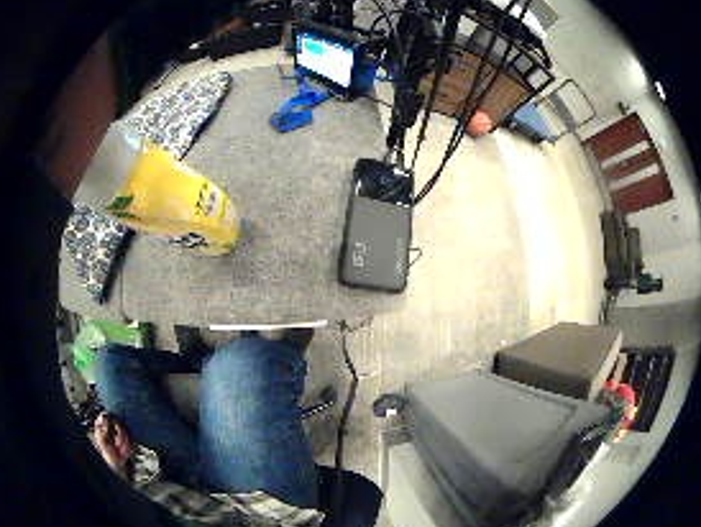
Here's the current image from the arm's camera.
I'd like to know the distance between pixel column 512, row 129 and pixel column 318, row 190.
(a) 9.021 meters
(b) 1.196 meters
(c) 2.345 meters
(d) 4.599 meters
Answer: c
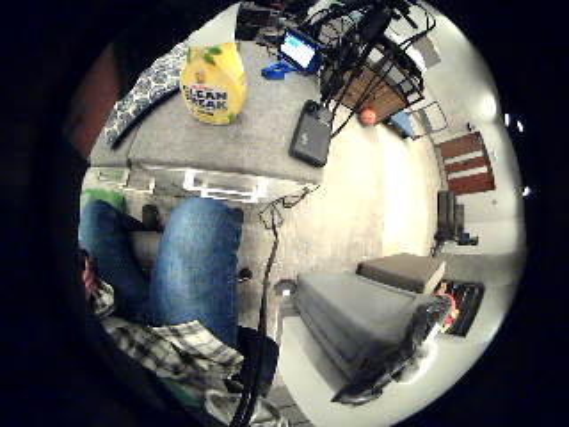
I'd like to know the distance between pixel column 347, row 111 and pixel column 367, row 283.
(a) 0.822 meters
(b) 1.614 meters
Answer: b
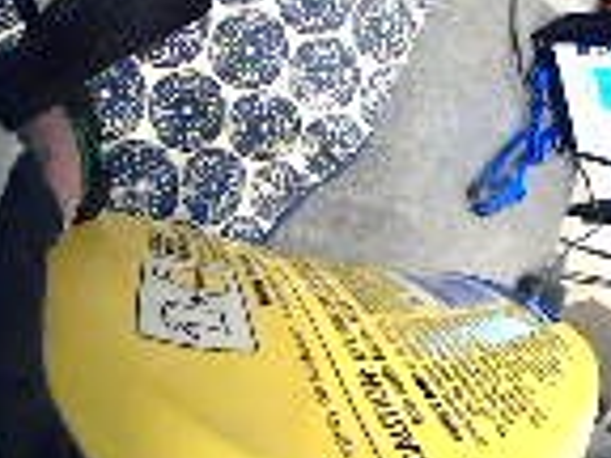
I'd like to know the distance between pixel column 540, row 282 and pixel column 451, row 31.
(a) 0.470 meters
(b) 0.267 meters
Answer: b
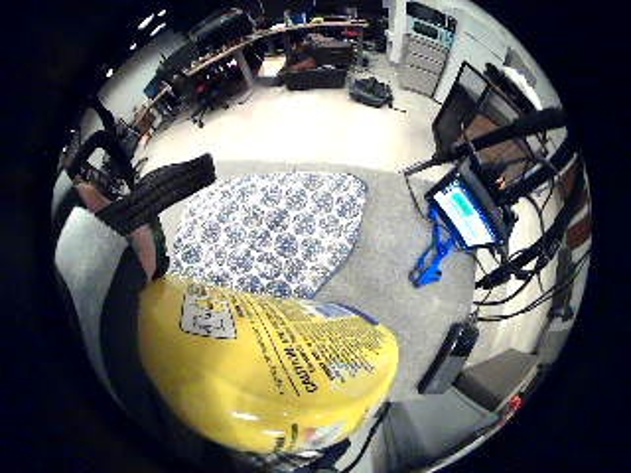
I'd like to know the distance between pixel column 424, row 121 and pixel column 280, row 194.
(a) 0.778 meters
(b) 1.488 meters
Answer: b
